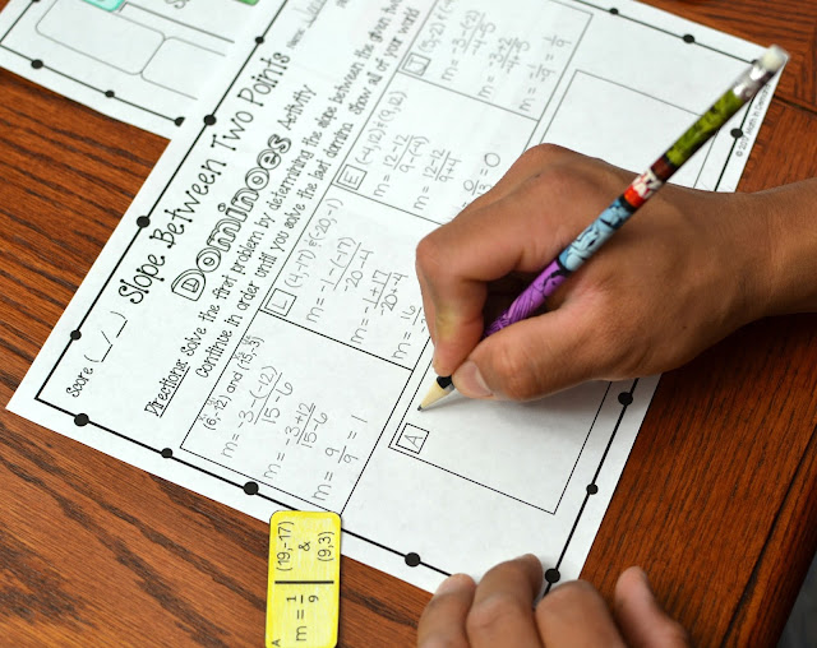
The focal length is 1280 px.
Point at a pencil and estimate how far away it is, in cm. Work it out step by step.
Location: (629, 200)
Edges: (418, 407), (783, 50)
Apparent size = sqrt((783 - 418)**2 + (407 - 50)**2) = 511 px
Physical size ~ 17.2 cm
Depth = focal length * physical size / apparent size = 1280 * 17.2 / 511 = 43.1 cm
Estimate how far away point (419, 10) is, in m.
0.616
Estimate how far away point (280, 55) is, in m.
0.600
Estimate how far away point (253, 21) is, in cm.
61.0
